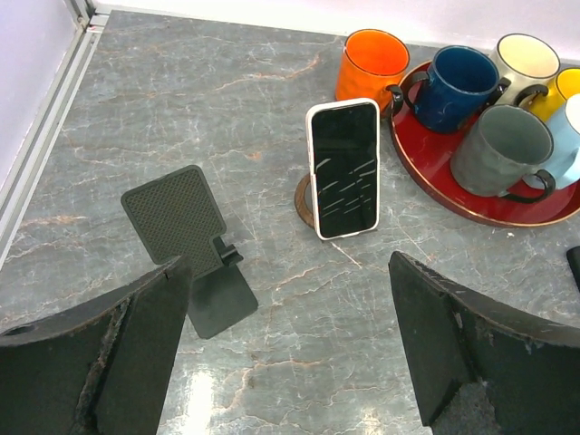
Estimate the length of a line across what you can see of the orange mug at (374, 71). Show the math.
Real size ≈ 8.0 cm
Edge pixels: (341, 65), (401, 77)
Size in pixels = √((401 - 341)² + (77 - 65)²) = 61 px
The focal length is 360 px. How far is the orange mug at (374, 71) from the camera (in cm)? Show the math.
Distance from the camera = focal length × real size / size in pixels = 360 × 8.0 / 61 = 47.2 cm
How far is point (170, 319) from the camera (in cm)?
12.4
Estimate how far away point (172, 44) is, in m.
0.55
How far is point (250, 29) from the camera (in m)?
0.58
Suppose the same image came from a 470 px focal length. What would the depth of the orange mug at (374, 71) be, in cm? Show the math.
Distance from the camera = focal length × real size / size in pixels = 470 × 8.0 / 61 = 61.6 cm
